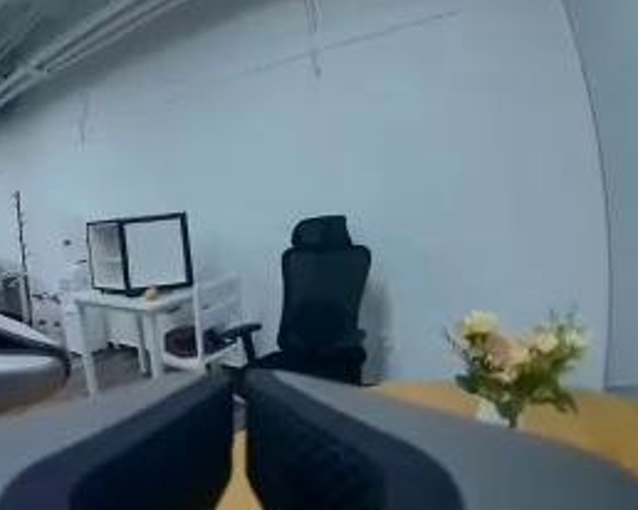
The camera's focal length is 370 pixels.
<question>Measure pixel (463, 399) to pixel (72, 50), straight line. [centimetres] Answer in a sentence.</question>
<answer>The distance from pixel (463, 399) to pixel (72, 50) is 339.6 cm.</answer>
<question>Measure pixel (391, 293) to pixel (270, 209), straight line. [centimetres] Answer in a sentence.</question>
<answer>The distance from pixel (391, 293) to pixel (270, 209) is 89.1 cm.</answer>
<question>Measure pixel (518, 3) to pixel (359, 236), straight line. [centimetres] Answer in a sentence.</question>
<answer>The distance from pixel (518, 3) to pixel (359, 236) is 150.5 cm.</answer>
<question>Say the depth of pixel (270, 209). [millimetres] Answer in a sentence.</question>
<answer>Along the camera's viewing axis, pixel (270, 209) is 2343 mm out.</answer>
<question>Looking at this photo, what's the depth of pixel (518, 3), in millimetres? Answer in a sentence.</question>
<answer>Relative to the camera, pixel (518, 3) sits at a depth of 1587 mm.</answer>
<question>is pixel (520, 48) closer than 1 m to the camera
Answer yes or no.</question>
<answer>No</answer>
